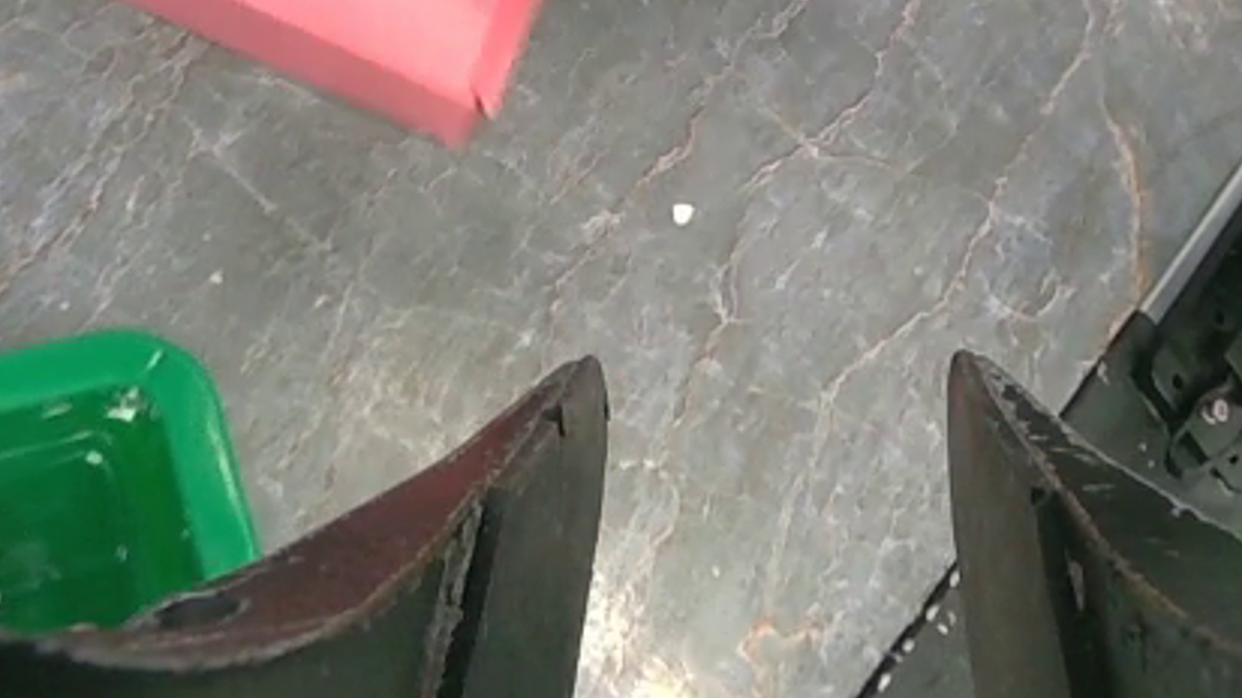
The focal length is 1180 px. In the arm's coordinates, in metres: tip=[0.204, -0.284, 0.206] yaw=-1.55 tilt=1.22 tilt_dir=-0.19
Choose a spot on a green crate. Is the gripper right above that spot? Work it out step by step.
Green crate: at (52, 485)
Spot straight below the gripper: (412, 494)
Offset right in the picture: about -0.082 m
Offset up in the picture: about -0.001 m
Picture right, in the arm's axes = (cos(yaw), sin(yaw)) = (cos(-1.55), sin(-1.55)) = (0.021, -1.000)
Picture up, in the arm's axes = (-sin(yaw), cos(yaw)) = (1.000, 0.021)
Move = offset right * picture right + offset up * picture up = -0.082 * (0.021, -1.000) + (-0.001) * (1.000, 0.021) = (-0.003, 0.082) m
New position = tip + move = (0.204, -0.284) + (-0.003, 0.082) = (0.201, -0.202) m
Distance to move = sqrt((-0.003)^2 + 0.082^2) = 0.082 m
Lined up (within 0.02 m)? 0.082 >= 0.02, so no
